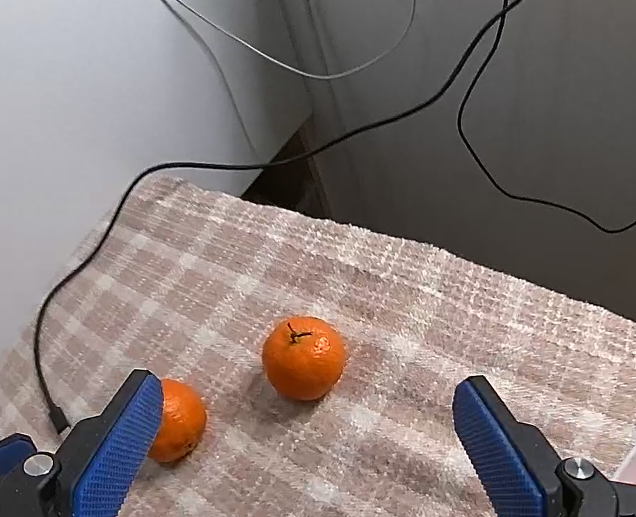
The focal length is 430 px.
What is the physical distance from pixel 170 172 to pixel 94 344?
0.648 feet

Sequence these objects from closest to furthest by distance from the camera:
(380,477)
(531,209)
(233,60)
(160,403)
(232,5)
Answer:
1. (160,403)
2. (380,477)
3. (232,5)
4. (233,60)
5. (531,209)

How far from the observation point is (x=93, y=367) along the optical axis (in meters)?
0.23

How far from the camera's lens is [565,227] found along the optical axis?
468mm

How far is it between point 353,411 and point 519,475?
11.9 cm

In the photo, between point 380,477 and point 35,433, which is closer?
point 380,477

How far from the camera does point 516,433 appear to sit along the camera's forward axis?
3.28 inches

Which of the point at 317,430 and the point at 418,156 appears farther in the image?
the point at 418,156

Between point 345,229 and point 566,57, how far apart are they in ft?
0.92

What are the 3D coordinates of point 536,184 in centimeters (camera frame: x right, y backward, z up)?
(25.5, -44.9, 8.6)

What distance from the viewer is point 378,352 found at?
200 mm

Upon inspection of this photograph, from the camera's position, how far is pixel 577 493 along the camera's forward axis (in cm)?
6.2

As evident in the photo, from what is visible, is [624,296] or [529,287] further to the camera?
[624,296]

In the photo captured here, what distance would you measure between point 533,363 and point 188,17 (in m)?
0.39

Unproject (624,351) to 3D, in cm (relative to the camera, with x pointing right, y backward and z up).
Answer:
(15.1, -16.7, -4.5)

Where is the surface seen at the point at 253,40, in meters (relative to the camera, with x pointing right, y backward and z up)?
(-0.069, -0.422, 0.239)

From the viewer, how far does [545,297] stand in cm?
19.8

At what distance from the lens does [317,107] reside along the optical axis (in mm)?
542

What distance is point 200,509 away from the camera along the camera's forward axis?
0.17m

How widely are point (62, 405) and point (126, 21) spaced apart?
29.4 cm

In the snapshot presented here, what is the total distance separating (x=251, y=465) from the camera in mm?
180

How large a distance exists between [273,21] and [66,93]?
0.865 ft

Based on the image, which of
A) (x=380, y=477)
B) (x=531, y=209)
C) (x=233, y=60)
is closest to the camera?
(x=380, y=477)
